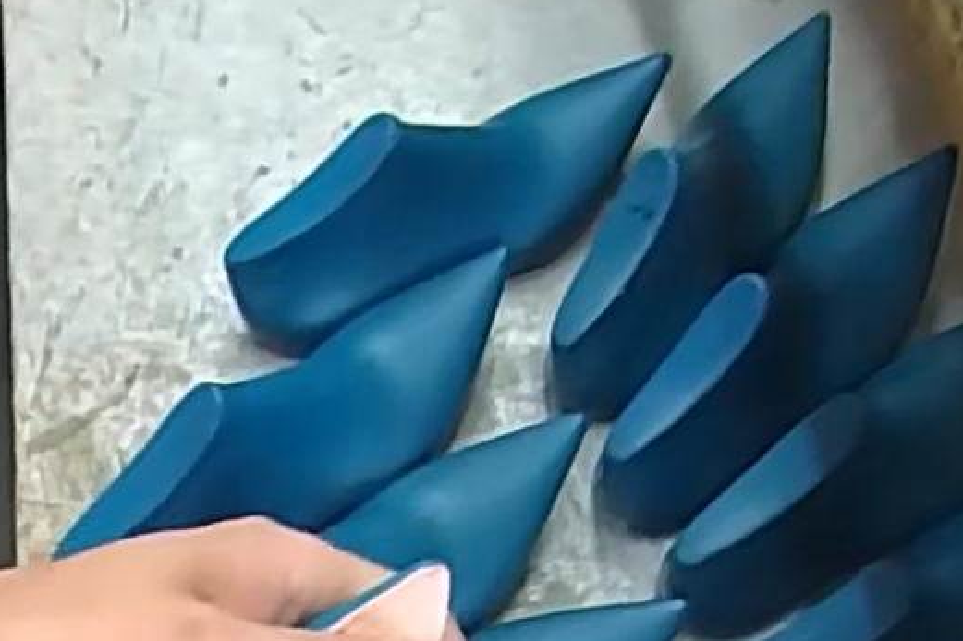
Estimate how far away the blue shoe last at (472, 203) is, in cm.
67.4
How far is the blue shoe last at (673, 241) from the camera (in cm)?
66.2
